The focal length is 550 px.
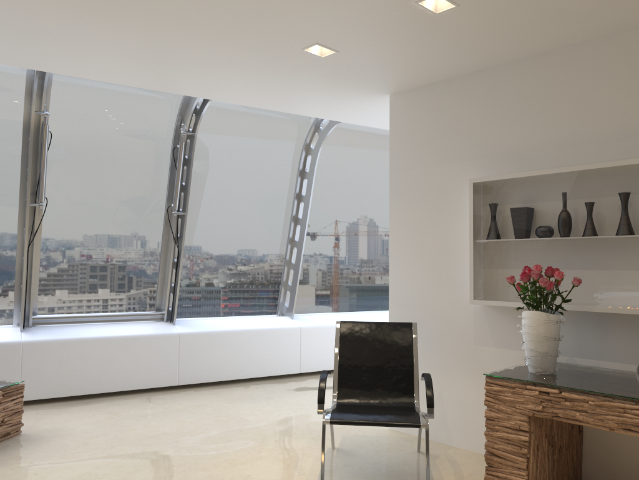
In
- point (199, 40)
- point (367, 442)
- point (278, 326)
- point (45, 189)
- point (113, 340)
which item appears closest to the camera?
point (199, 40)

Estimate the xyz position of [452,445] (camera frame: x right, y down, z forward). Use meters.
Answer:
(1.03, 1.60, 4.29)

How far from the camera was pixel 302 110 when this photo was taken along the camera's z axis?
5403 mm

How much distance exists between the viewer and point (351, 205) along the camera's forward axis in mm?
7508

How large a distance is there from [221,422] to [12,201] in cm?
303

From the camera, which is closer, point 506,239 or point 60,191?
point 506,239

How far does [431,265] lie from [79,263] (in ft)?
12.4

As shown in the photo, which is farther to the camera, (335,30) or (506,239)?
(506,239)

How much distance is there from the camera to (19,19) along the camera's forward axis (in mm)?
3466

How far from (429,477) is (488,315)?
1311mm

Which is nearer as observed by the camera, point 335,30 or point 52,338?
point 335,30

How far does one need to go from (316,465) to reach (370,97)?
3.10m

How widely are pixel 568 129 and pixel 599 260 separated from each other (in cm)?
94

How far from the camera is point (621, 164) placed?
3346mm

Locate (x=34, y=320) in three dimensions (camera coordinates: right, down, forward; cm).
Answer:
(-295, 83, 571)

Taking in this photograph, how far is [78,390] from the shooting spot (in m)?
5.61

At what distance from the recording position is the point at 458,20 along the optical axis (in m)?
3.42

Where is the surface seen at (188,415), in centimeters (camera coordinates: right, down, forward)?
(-121, 161, 510)

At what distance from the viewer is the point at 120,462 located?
3857 millimetres

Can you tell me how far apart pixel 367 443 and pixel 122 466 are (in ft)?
5.95

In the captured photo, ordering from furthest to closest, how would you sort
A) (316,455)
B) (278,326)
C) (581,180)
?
(278,326)
(316,455)
(581,180)

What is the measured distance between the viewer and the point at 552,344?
3250mm

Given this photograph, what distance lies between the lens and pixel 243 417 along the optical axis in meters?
5.04
